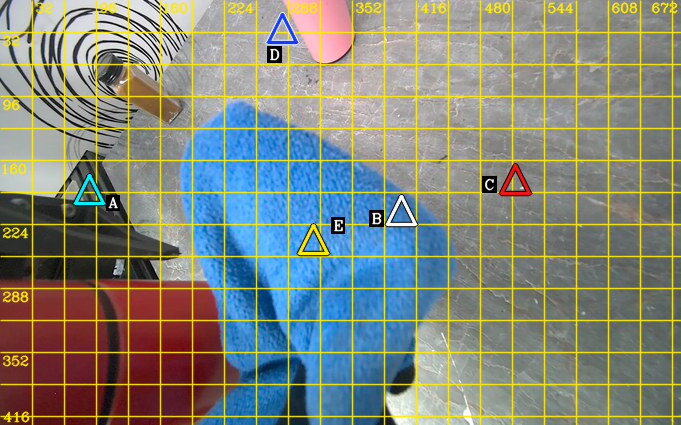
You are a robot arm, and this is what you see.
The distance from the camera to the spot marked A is 49.0 centimetres.
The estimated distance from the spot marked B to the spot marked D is 43.3 centimetres.
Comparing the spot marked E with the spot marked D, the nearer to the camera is the spot marked E.
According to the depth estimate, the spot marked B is 6.4 centimetres from the camera.
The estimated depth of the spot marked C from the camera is 21.3 centimetres.
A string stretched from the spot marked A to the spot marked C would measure 72.2 centimetres.
